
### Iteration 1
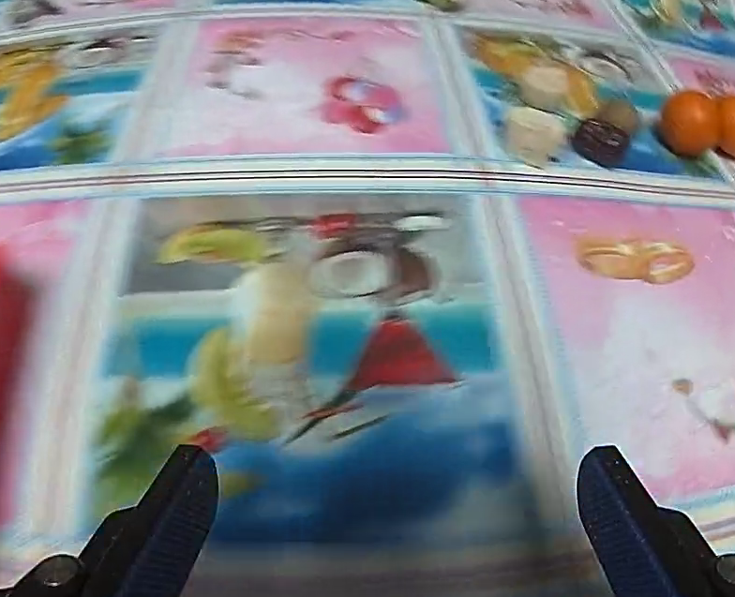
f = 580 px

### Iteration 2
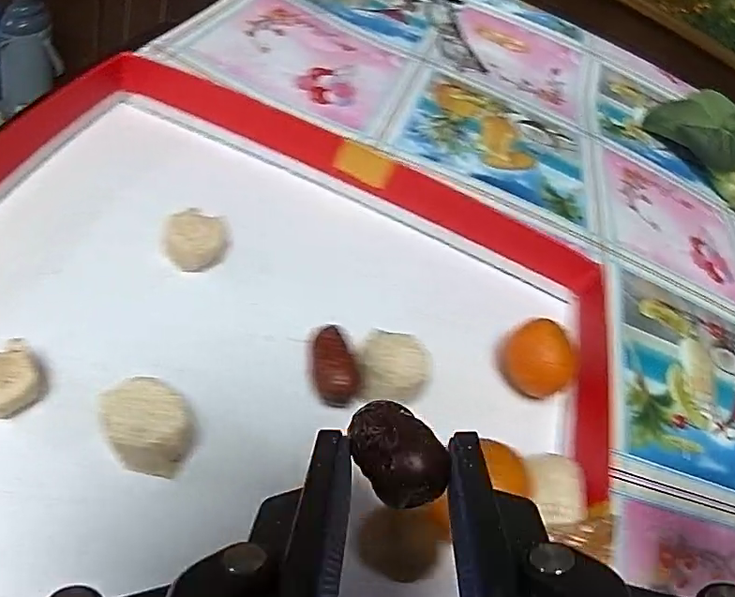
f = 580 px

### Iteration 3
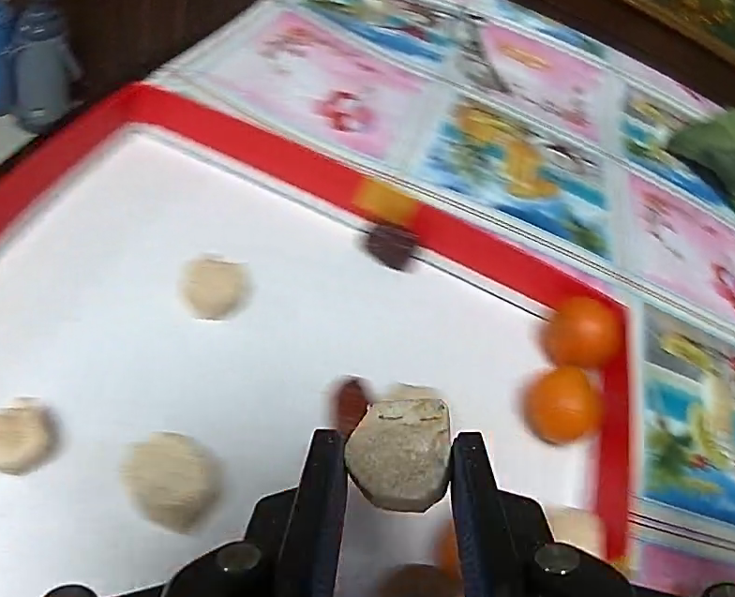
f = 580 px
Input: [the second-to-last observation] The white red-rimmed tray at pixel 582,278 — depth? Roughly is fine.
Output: That's 252 mm.
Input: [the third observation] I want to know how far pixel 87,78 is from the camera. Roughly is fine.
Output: I'd say 1298 mm.
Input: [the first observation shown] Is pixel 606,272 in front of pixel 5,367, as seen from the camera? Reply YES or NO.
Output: NO
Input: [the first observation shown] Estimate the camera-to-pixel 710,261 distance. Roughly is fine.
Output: The camera is 200 mm from pixel 710,261.
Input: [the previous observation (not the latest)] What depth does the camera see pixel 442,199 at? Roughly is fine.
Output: Looks like 249 mm.
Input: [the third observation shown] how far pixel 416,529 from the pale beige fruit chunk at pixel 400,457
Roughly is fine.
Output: approx 61 mm
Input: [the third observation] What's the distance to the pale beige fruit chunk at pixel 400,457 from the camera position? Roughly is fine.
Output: The pale beige fruit chunk at pixel 400,457 sits about 126 mm away.
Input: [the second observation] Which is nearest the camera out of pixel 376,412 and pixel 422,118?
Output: Pixel 376,412, by the look of it.
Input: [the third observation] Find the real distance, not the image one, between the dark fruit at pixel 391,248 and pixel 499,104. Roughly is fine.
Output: About 213 mm apart.
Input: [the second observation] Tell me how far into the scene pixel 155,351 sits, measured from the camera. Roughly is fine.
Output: It's roughly 178 mm from the lens.
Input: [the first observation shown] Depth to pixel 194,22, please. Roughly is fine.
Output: About 279 mm from the camera.
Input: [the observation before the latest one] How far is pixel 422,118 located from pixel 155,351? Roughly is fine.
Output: 229 mm
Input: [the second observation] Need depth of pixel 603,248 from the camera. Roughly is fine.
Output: It's 306 mm away.
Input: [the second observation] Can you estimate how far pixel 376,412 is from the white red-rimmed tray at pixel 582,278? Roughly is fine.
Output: roughly 163 mm
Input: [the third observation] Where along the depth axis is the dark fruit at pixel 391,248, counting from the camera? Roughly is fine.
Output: Estimated at 240 mm.
